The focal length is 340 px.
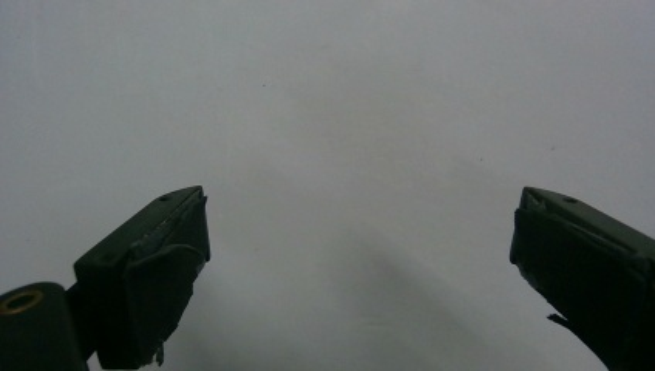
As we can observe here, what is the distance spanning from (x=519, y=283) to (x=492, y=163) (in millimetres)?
56

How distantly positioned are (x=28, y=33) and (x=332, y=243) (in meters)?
0.214

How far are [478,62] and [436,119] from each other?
1.83 inches

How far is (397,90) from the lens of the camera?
177 millimetres

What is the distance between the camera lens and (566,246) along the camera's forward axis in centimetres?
7.1

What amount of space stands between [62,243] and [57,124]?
2.55 inches

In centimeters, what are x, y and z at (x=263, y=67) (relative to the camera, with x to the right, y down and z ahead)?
(-3.5, -6.4, 18.3)

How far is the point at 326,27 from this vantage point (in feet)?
0.636

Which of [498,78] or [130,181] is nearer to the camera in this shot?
[130,181]

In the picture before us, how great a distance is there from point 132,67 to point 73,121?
0.041 meters

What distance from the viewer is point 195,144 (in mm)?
165

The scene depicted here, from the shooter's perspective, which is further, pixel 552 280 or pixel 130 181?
pixel 130 181

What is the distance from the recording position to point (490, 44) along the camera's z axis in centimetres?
18.9

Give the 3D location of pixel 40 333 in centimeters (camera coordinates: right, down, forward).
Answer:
(-4.2, 2.2, 4.9)

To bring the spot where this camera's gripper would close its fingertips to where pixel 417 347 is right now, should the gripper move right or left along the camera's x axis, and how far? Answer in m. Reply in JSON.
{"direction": "right", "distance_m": 0.027}

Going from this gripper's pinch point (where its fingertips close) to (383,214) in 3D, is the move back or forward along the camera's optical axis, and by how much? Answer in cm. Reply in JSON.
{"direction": "forward", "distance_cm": 3.9}

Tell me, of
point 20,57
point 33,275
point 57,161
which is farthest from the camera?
point 20,57

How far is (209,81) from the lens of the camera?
0.179 meters

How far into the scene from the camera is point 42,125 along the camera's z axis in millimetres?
170

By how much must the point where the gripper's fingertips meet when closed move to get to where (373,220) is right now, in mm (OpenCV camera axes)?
(12, 9, 38)

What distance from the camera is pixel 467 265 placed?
0.469 ft

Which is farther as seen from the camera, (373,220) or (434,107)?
(434,107)

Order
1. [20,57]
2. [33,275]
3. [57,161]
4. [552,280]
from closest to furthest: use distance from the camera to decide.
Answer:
[552,280] → [33,275] → [57,161] → [20,57]

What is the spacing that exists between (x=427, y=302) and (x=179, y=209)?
105 mm

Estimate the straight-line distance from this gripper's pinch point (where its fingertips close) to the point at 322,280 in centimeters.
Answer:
4.5

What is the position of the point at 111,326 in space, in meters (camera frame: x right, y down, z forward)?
(-0.039, 0.026, 0.060)

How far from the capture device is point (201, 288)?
0.139m
